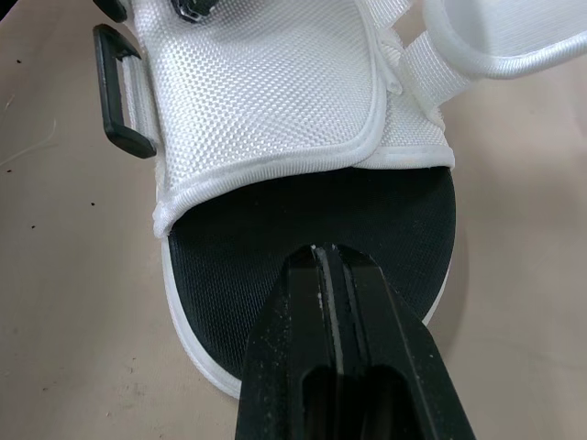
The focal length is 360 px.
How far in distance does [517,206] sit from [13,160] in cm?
23.1

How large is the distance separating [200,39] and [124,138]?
34mm

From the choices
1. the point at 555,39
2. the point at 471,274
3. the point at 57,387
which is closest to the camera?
the point at 555,39

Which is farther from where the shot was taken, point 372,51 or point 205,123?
point 372,51

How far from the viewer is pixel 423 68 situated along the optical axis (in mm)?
110

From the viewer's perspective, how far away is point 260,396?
2.12 inches

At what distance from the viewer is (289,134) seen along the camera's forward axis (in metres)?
0.089

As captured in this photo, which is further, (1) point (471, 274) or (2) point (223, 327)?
(1) point (471, 274)

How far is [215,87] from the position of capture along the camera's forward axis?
90 mm

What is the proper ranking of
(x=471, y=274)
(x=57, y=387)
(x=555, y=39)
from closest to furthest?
(x=555, y=39), (x=57, y=387), (x=471, y=274)

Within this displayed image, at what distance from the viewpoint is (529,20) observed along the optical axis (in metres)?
0.089

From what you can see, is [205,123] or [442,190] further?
[442,190]

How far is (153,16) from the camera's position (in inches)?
3.80

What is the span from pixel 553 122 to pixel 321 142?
0.646 feet

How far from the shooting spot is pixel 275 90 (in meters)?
0.093

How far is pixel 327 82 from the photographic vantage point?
101 millimetres

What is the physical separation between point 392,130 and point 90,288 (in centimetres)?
11.6

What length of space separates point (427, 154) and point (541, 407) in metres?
0.100

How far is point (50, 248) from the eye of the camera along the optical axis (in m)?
0.133

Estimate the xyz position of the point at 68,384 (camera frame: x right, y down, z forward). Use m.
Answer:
(-0.071, 0.051, 0.110)

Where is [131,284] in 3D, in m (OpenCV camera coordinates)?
(-0.059, 0.023, 0.128)

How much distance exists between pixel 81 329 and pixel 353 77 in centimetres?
12.0

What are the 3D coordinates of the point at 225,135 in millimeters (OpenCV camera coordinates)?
(-17, -21, 87)
